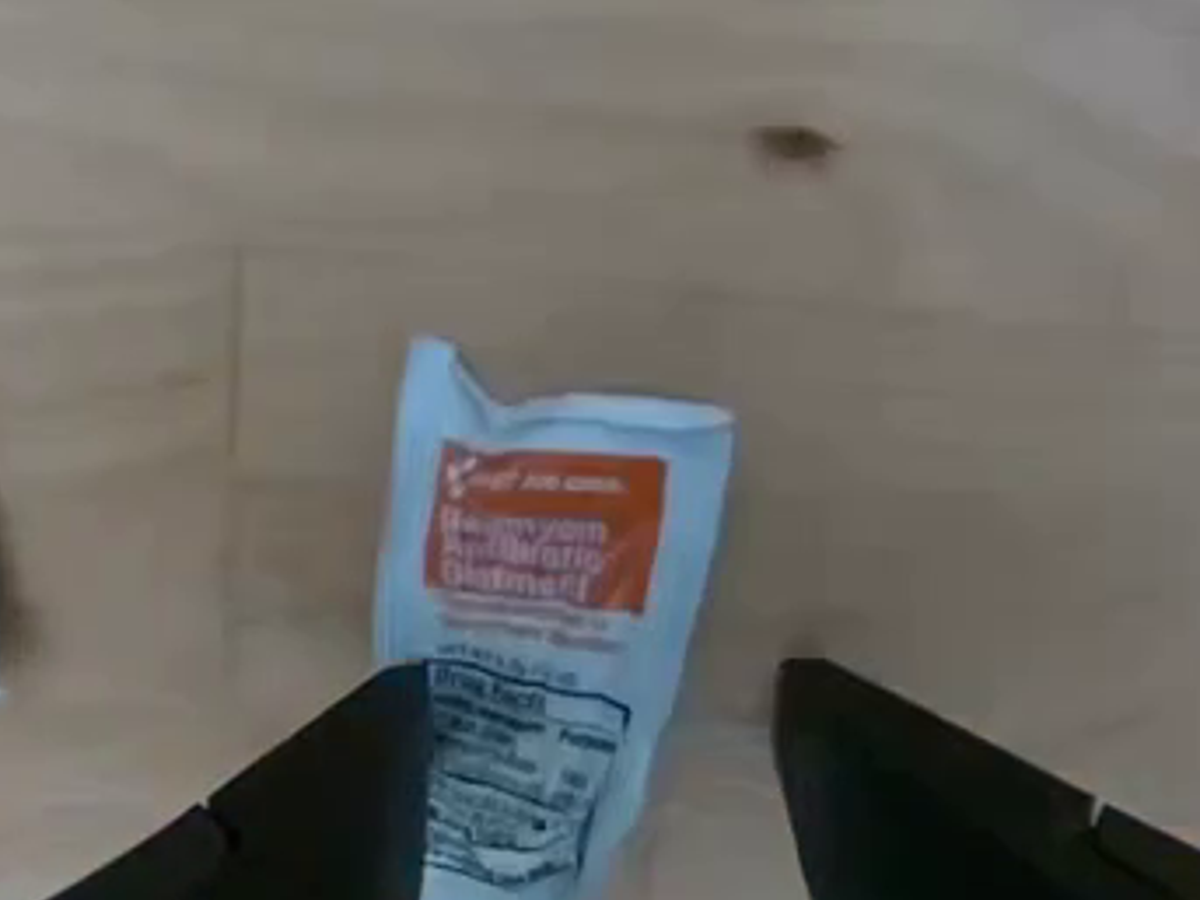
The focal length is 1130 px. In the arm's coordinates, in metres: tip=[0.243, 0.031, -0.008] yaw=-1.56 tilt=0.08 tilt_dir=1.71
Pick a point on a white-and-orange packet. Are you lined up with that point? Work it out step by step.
White-and-orange packet: at (544, 677)
Going straight down, the gripper lands at: (602, 701)
Offset right in the image ≈ -0.006 m
Offset up in the image ≈ 0.004 m
Image right, in the arm's axes = (cos(yaw), sin(yaw)) = (cos(-1.56), sin(-1.56)) = (0.011, -1.000)
Image up, in the arm's axes = (-sin(yaw), cos(yaw)) = (1.000, 0.011)
Move = offset right * image right + offset up * image up = -0.006 * (0.011, -1.000) + 0.004 * (1.000, 0.011) = (0.004, 0.006) m
Target = tip + move = (0.243, 0.031) + (0.004, 0.006) = (0.247, 0.037) m
Length of the move = sqrt(0.004^2 + 0.006^2) = 0.007 m
Lined up (within 0.02 m)? 0.007 < 0.02, so yes
